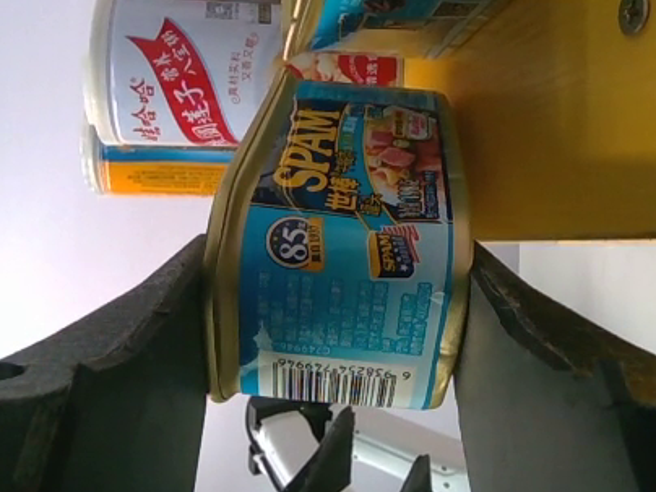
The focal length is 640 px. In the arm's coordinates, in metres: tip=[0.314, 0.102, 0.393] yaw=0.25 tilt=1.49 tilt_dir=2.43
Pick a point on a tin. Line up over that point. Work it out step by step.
Tin: pixel (181, 65)
Where the gripper would land: (498, 242)
Gap right in the image: about -0.094 m
Gap up in the image: about 0.062 m
Image right, in the arm's axes = (cos(yaw), sin(yaw)) = (cos(0.25), sin(0.25)) = (0.969, 0.247)
Image up, in the arm's axes = (-sin(yaw), cos(yaw)) = (-0.247, 0.969)
Move = gap right * image right + gap up * image up = -0.094 * (0.969, 0.247) + 0.062 * (-0.247, 0.969) = (-0.106, 0.037) m
New position = tip + move = (0.314, 0.102) + (-0.106, 0.037) = (0.208, 0.139) m
Length of the move = sqrt((-0.106)^2 + 0.037^2) = 0.112 m
Lined up before the move (within 0.02 m)? 0.112 >= 0.02, so no
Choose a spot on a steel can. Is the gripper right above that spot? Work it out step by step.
Steel can: pixel (340, 254)
Where the gripper would land: (498, 242)
Gap right in the image: about 0.031 m, ignoring height (the point only appears left of the landing spot because of the viewpoint)
Gap up in the image: about 0.000 m
Image right, in the arm's axes = (cos(yaw), sin(yaw)) = (cos(0.25), sin(0.25)) = (0.969, 0.247)
Image up, in the arm's axes = (-sin(yaw), cos(yaw)) = (-0.247, 0.969)
Move = gap right * image right + gap up * image up = 0.031 * (0.969, 0.247) + 0.000 * (-0.247, 0.969) = (0.030, 0.008) m
New position = tip + move = (0.314, 0.102) + (0.030, 0.008) = (0.344, 0.110) m
Length of the move = sqrt(0.030^2 + 0.008^2) = 0.031 m
Lined up (within 0.02 m)? 0.031 >= 0.02, so no
